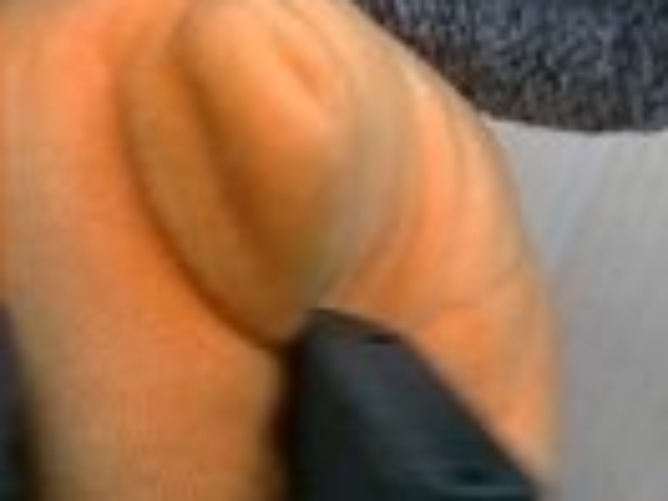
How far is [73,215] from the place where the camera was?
3.68 inches

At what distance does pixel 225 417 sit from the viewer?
0.316ft

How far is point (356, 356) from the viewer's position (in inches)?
3.76

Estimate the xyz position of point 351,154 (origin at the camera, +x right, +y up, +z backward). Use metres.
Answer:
(0.001, 0.008, -0.095)

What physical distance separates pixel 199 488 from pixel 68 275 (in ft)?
0.07

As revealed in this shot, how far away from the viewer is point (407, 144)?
0.10m

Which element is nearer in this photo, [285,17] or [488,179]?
[285,17]

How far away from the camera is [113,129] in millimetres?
95

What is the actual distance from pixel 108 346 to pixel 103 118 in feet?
0.07

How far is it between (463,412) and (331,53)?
0.03 m

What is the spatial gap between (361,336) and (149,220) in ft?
0.07

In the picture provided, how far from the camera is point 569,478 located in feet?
0.80

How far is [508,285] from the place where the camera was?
122mm

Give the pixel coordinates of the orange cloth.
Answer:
(98, 199)

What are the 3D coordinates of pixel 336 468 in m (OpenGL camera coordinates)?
(0.000, -0.018, -0.090)

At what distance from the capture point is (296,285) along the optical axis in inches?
3.87
